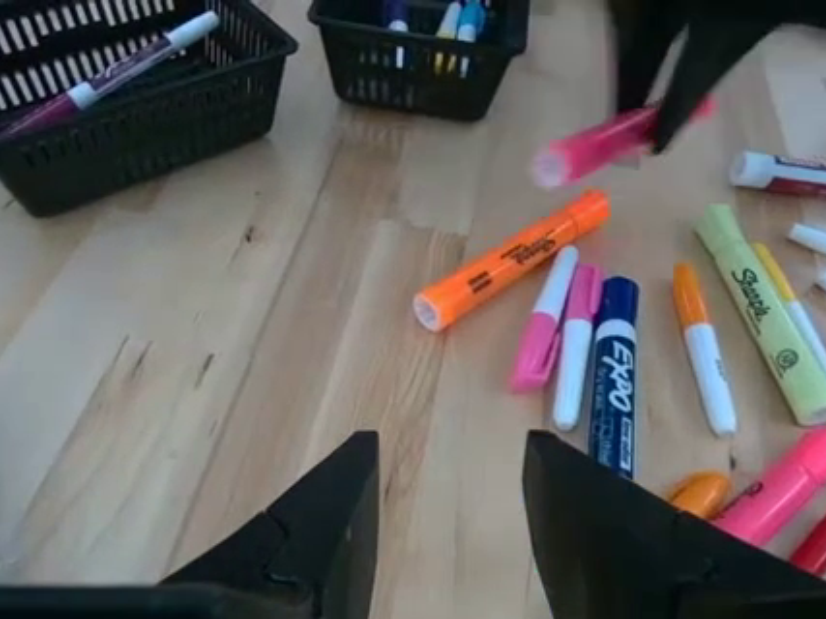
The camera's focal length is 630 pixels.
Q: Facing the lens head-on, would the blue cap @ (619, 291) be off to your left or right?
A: Left.
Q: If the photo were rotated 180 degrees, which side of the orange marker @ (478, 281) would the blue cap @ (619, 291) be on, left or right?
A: Left.
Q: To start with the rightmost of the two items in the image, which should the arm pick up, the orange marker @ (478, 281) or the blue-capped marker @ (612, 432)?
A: The blue-capped marker.
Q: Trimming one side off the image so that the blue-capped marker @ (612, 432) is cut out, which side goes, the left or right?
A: Right.
